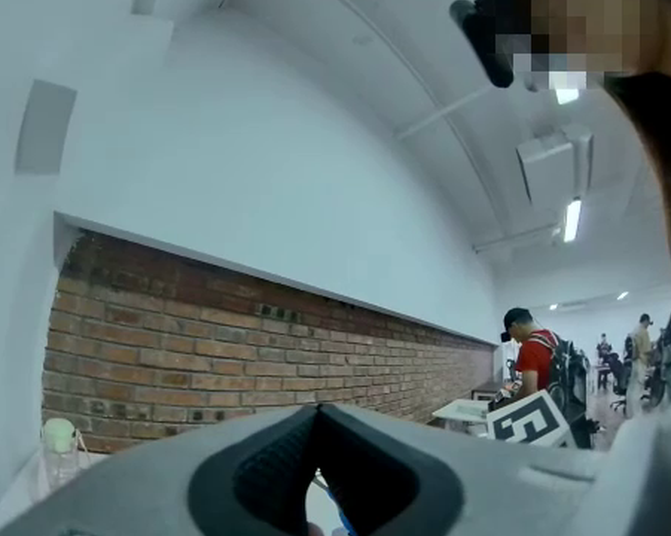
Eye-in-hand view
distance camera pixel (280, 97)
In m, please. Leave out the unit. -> 1.03
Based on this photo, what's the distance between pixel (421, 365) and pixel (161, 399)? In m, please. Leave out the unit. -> 1.74
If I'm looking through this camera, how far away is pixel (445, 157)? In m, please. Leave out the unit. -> 2.28
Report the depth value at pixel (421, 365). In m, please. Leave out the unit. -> 1.65
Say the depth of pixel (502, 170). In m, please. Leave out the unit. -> 2.46
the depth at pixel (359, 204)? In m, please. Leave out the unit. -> 1.26
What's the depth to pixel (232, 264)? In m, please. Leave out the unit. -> 0.70
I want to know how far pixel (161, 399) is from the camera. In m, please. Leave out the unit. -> 0.52
